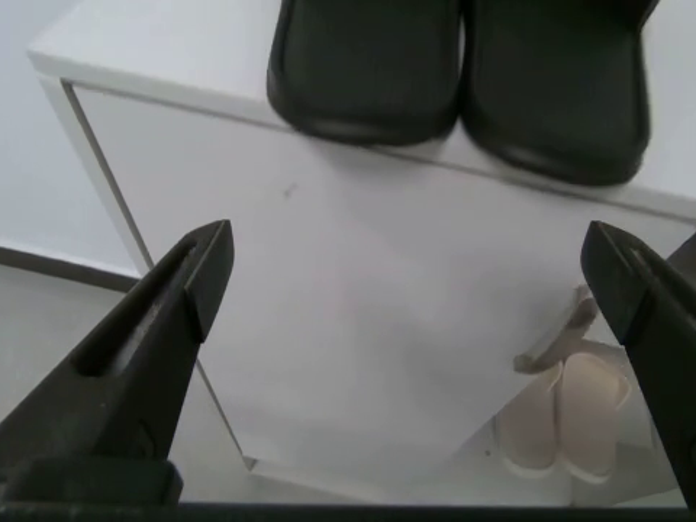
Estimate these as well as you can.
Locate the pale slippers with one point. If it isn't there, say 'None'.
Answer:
(572, 413)
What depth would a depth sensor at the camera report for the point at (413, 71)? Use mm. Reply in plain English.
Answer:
Looks like 213 mm.
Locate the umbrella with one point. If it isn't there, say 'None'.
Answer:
None
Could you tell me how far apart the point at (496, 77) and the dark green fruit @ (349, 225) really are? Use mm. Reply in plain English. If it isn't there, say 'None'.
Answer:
None
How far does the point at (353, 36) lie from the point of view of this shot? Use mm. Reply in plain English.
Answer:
Depth: 223 mm.
